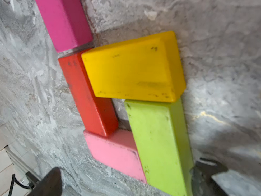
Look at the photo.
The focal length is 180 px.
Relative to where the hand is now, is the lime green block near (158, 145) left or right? Right.
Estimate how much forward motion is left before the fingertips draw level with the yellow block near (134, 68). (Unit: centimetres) Approx. 2.0 centimetres.
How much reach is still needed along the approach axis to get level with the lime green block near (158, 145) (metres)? Approx. 0.013 metres.
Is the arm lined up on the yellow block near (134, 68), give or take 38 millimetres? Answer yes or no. No.
